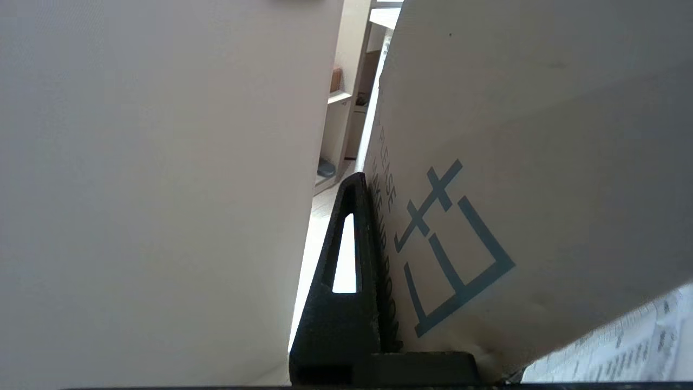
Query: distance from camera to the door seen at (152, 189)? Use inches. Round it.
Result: Depth: 16in.
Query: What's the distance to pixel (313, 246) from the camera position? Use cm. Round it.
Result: Roughly 127cm from the viewpoint.
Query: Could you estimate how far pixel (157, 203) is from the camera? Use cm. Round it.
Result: 42cm from the camera.
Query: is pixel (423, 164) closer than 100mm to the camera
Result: Yes.
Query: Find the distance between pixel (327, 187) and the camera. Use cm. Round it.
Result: The camera is 153cm from pixel (327, 187).
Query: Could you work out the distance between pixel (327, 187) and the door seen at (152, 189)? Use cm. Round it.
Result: About 113cm.
